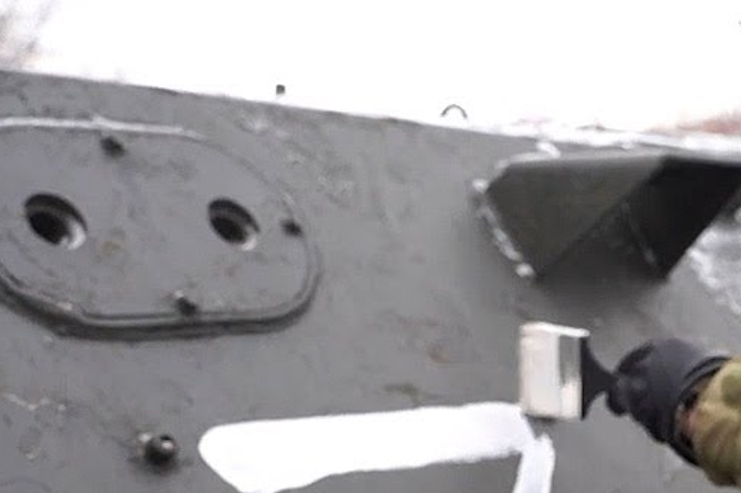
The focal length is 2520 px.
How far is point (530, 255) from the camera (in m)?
2.620
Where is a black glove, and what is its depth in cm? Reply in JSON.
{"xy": [661, 386], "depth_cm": 248.7}
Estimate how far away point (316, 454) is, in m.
2.304
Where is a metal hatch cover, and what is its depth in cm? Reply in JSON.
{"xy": [124, 226], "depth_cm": 229.5}
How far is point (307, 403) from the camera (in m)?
2.328
